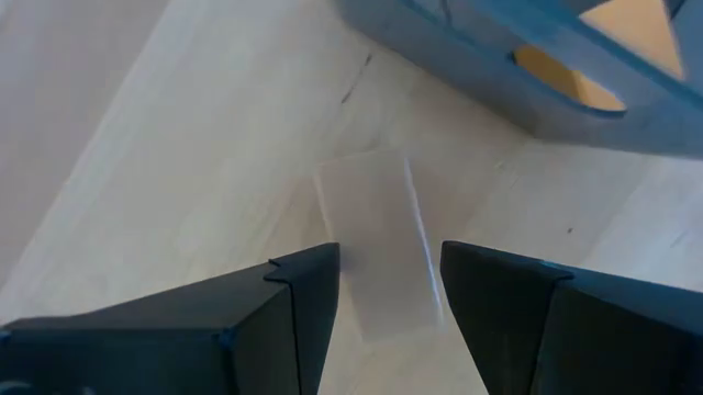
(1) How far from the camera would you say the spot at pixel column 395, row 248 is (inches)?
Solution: 4.7
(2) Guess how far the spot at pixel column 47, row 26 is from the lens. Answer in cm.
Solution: 13.2
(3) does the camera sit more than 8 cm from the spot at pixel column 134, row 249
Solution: yes
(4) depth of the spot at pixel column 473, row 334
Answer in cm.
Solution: 7.9
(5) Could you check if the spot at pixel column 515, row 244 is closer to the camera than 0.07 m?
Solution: no
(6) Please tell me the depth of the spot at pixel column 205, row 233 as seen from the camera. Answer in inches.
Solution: 5.6
